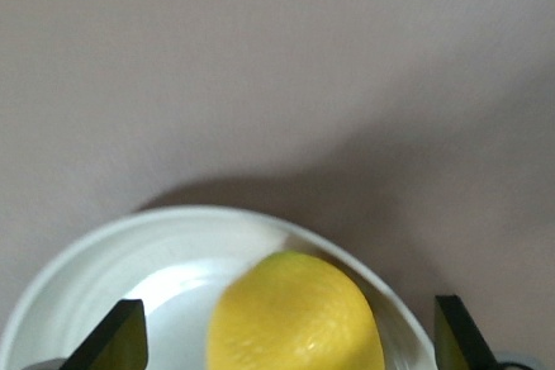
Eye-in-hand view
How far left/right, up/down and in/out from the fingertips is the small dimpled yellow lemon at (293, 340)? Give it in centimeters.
0.1 cm right; 0.2 cm down; 2.0 cm back
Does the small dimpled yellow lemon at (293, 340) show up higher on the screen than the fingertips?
no
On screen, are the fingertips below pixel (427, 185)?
yes
